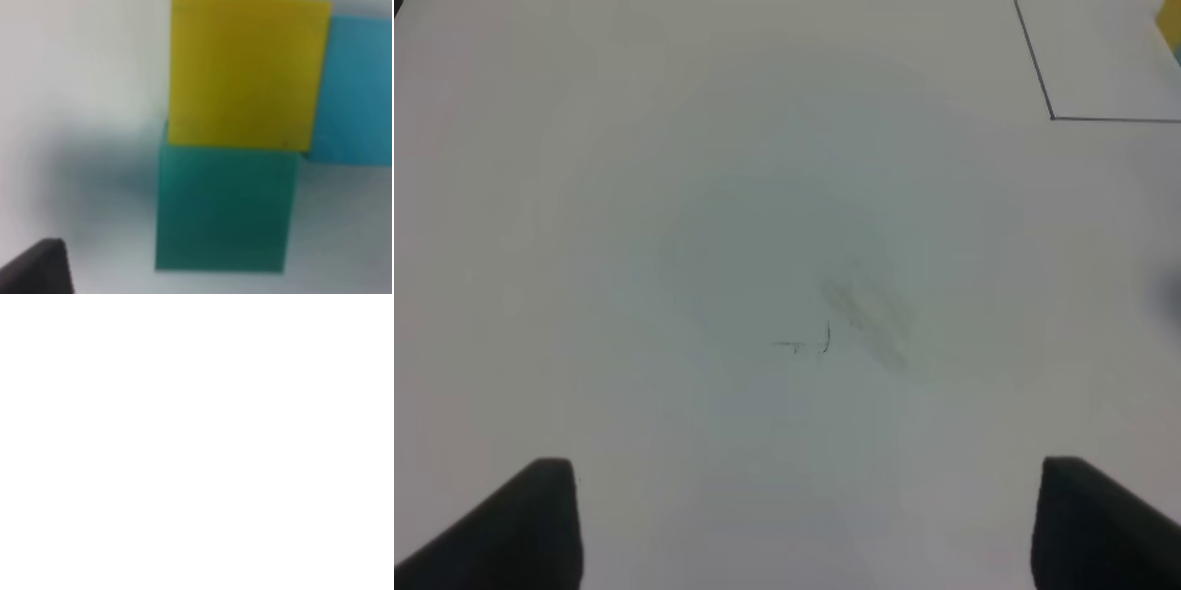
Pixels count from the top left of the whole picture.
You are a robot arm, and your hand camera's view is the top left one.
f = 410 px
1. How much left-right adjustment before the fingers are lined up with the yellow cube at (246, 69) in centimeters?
0.6 centimeters to the right
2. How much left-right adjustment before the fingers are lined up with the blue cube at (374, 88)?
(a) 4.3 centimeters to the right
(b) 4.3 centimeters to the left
a
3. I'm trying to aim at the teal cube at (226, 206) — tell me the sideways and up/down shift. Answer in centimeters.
0.0 centimeters to the right, 1.1 centimeters up
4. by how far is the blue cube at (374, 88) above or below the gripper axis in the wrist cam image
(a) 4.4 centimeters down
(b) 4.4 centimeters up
b
